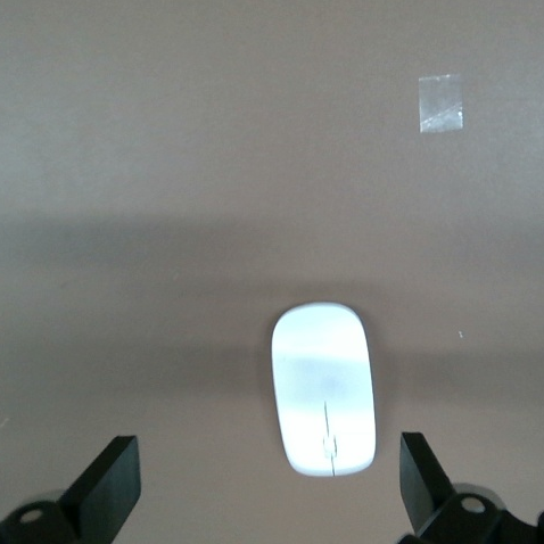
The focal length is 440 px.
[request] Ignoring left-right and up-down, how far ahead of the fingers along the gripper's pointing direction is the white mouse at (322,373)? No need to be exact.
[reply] Around 10 centimetres forward.
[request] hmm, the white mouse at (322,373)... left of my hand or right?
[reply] I'd say right.
